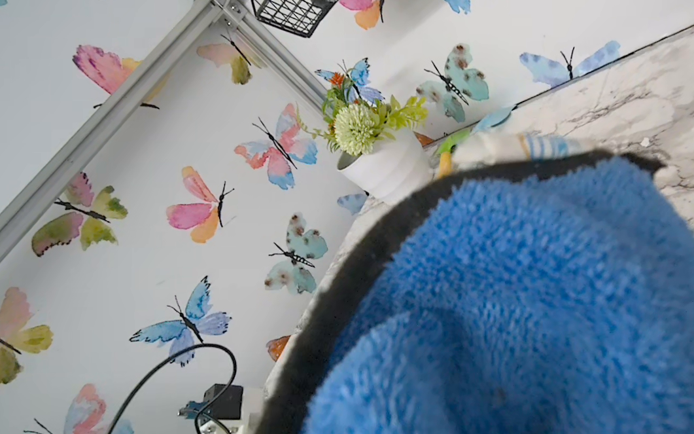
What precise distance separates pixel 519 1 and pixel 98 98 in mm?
636

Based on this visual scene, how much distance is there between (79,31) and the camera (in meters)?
0.81

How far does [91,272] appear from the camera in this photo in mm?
761

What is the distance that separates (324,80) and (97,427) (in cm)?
66.0

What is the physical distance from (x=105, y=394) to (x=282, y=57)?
604 mm

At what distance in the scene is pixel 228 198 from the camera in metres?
0.86

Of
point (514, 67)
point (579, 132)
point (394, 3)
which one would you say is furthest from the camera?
point (394, 3)

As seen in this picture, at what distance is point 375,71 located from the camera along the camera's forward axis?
824mm

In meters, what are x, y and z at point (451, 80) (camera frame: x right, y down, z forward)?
(0.176, -0.205, 0.730)

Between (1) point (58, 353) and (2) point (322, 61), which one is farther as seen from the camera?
(2) point (322, 61)

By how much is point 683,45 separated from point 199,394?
83.1cm

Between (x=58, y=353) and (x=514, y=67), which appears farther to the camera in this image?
(x=58, y=353)

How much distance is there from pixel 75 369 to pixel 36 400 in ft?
0.18

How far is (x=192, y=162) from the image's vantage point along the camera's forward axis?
846 mm

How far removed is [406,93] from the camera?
2.684 ft

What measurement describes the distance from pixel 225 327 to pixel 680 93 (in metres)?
0.75

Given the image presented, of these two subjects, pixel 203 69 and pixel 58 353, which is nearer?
pixel 58 353

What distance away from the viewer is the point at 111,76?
0.81m

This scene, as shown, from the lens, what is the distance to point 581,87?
527 millimetres

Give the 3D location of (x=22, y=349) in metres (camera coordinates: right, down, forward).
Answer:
(-0.432, 0.179, 0.711)

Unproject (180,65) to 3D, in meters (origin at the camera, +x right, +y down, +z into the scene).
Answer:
(-0.259, -0.227, 0.857)

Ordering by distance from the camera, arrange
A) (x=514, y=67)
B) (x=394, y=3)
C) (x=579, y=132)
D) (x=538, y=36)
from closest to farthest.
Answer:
(x=579, y=132)
(x=538, y=36)
(x=514, y=67)
(x=394, y=3)

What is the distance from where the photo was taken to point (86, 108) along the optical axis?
2.606ft
